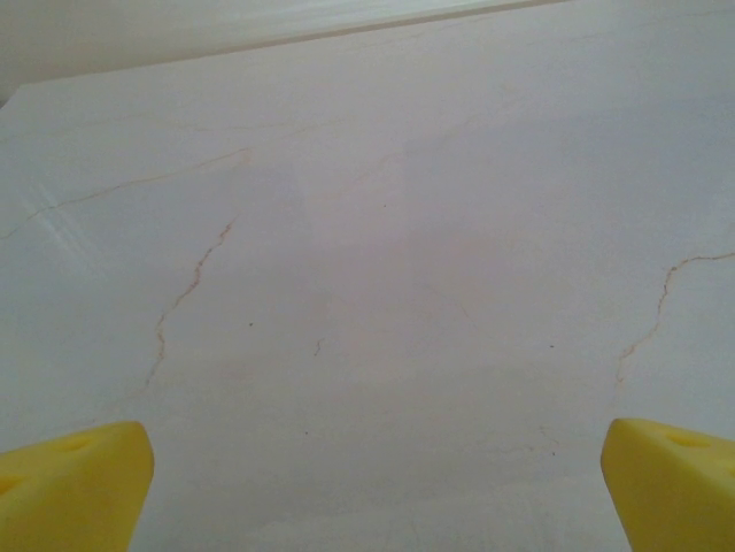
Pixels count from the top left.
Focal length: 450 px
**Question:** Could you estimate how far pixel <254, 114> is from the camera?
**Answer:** 12.2 inches

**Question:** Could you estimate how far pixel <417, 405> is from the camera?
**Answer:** 6.4 inches

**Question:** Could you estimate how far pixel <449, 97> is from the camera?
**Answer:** 11.7 inches

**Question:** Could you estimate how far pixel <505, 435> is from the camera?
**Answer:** 6.0 inches

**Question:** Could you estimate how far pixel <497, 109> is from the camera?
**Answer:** 11.1 inches

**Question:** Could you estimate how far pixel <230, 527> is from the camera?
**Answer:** 5.6 inches

